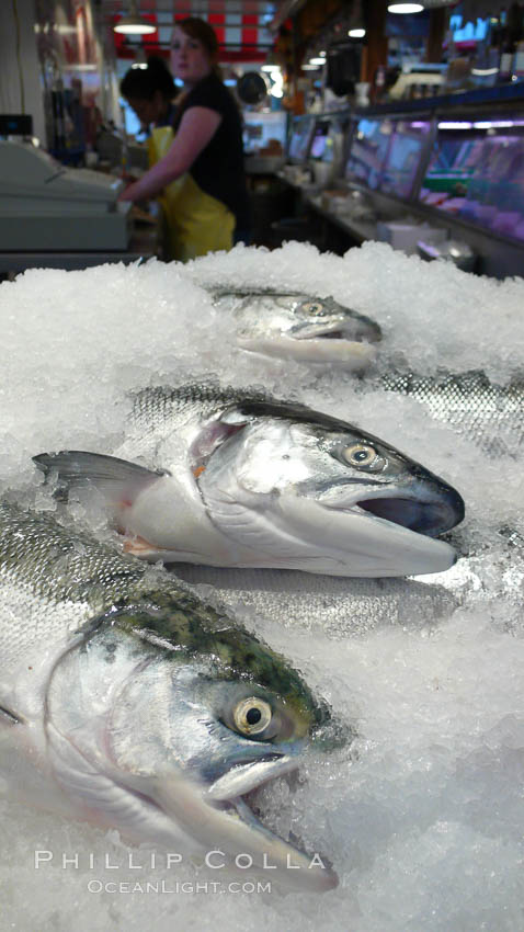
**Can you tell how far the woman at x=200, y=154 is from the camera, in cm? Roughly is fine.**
352 centimetres

